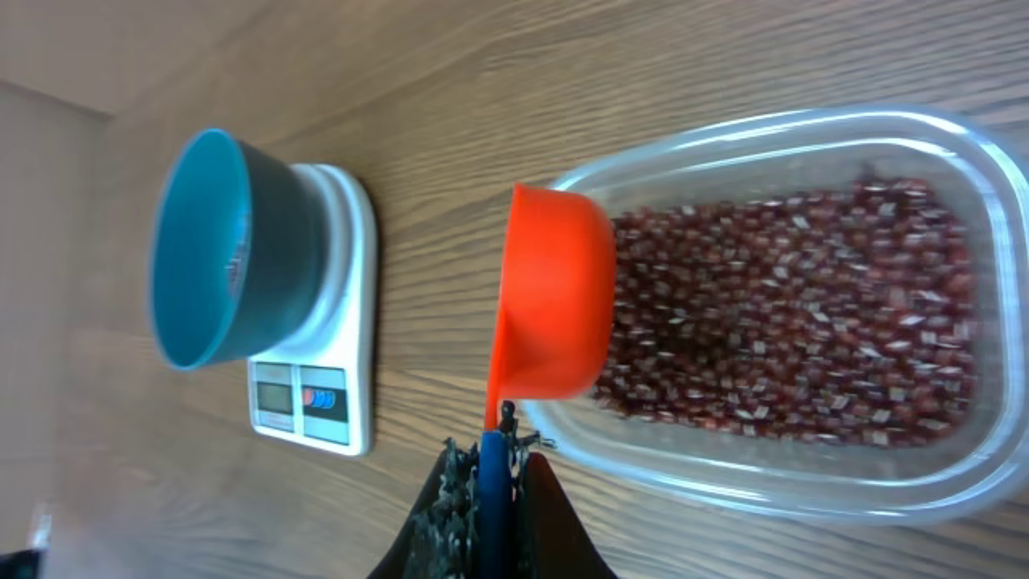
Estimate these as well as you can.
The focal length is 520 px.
the orange-red scoop located at x=552, y=332 long side: 5 cm
required jaw opening for the orange-red scoop located at x=552, y=332: 3 cm
measured distance the scale located at x=309, y=377 to the orange-red scoop located at x=552, y=332: 32 cm
